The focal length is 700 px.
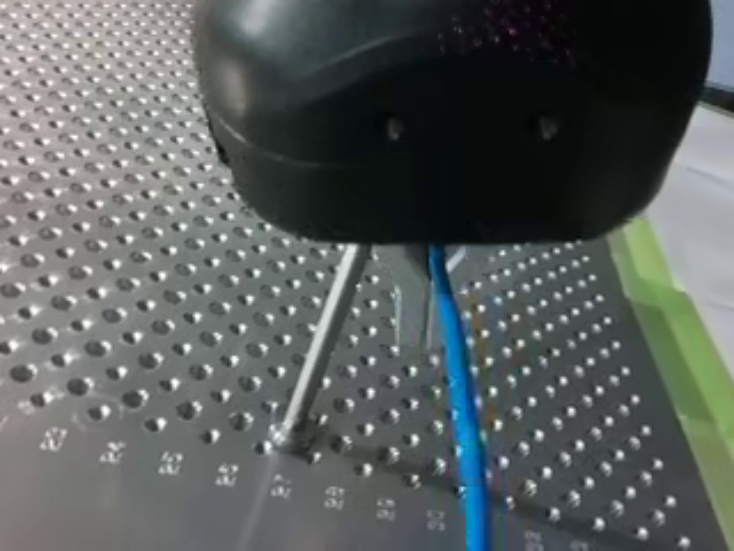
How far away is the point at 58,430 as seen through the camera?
24.2 cm

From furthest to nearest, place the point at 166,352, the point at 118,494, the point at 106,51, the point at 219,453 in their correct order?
the point at 106,51 → the point at 166,352 → the point at 219,453 → the point at 118,494

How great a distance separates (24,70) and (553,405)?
0.351 m

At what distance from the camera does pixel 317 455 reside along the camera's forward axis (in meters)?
0.266

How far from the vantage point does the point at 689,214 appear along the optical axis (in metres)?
0.563

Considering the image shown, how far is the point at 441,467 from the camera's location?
282 mm

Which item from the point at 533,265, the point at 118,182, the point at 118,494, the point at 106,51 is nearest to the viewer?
the point at 118,494

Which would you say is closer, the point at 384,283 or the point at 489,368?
the point at 489,368

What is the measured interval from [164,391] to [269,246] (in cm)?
11.0

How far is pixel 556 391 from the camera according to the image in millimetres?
338

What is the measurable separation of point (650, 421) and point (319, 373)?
0.614 feet

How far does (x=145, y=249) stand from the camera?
0.327m

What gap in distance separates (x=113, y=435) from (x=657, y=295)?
33.7 centimetres

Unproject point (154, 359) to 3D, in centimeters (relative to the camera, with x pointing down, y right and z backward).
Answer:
(3.4, -8.5, -28.1)

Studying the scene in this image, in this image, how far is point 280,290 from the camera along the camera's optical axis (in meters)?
0.333

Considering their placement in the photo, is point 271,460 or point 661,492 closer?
point 271,460

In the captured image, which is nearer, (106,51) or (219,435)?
(219,435)

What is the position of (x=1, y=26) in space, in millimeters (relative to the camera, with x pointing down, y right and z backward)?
(-156, -229, -445)

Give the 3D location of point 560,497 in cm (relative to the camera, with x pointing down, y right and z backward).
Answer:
(9.2, 8.1, -28.7)

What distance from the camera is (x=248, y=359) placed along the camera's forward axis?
293 millimetres

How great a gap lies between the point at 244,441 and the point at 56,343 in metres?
0.082

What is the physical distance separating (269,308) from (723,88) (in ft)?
2.442

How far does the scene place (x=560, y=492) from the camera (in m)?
0.289
